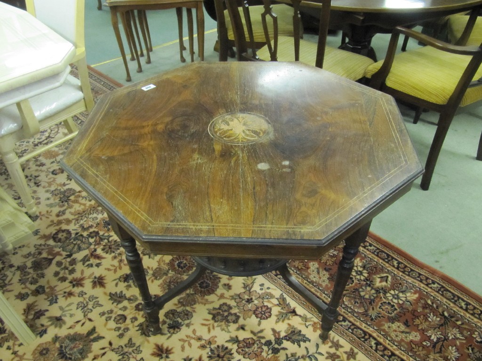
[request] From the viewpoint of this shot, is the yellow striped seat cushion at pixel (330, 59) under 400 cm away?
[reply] Yes.
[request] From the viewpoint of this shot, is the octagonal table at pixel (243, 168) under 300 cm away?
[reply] Yes.
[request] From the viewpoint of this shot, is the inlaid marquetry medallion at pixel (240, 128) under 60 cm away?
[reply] No.
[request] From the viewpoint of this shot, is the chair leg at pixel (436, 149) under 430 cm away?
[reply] Yes.
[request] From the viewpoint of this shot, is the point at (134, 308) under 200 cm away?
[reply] Yes.
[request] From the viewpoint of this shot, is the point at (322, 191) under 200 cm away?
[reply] Yes.
